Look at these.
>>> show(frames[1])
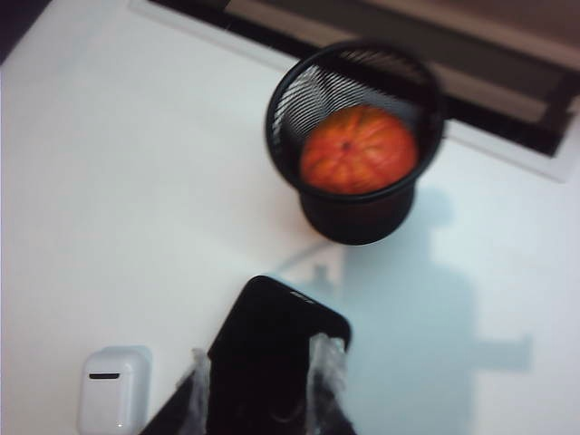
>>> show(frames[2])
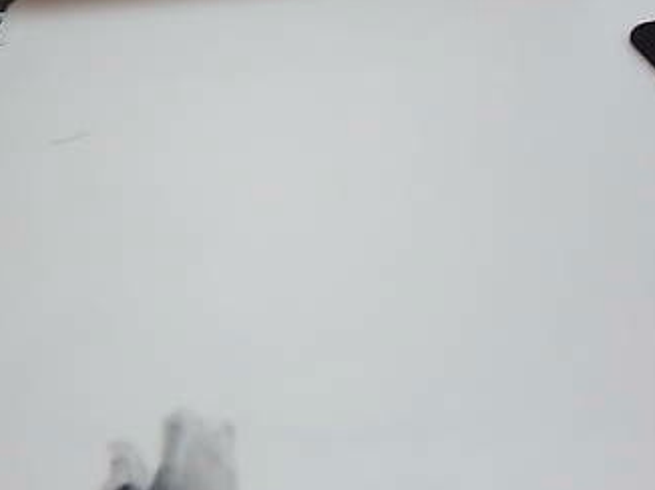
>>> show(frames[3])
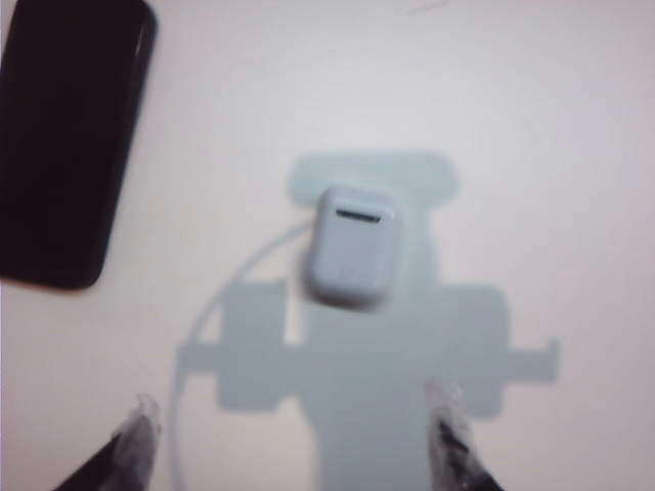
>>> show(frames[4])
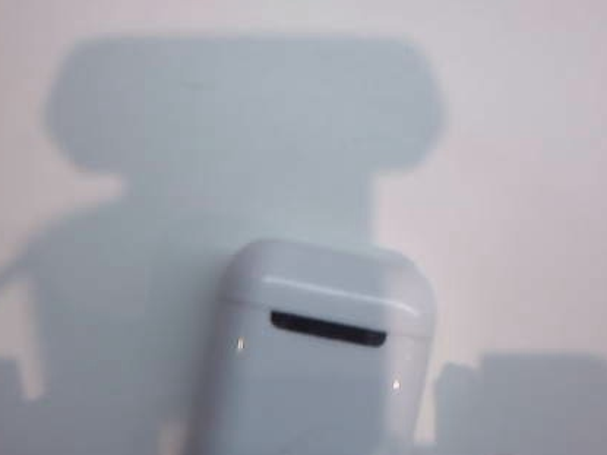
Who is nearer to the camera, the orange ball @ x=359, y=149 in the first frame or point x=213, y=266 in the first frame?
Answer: the orange ball @ x=359, y=149 in the first frame
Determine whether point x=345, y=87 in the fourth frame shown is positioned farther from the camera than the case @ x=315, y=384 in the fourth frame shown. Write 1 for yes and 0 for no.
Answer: 1
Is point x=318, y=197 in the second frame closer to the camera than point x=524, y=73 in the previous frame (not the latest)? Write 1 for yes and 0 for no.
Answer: 0
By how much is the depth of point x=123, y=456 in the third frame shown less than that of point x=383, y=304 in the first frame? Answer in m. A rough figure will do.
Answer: 0.19 metres
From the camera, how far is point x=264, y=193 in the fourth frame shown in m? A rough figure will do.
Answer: 0.15 metres
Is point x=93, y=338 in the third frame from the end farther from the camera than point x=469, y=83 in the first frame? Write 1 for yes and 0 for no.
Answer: 1
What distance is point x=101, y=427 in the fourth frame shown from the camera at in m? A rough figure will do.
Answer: 0.14 metres
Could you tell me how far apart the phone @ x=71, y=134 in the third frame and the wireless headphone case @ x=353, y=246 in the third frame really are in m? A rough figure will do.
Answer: 0.17 metres
